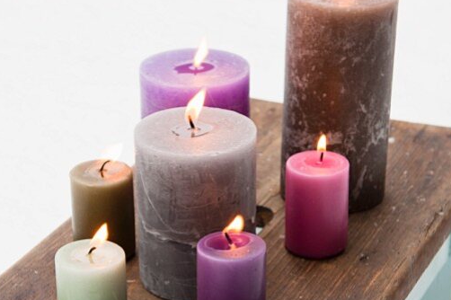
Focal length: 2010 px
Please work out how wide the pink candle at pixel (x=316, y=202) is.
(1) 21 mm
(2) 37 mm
2

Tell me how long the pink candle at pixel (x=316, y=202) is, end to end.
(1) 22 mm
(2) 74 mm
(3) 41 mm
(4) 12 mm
2

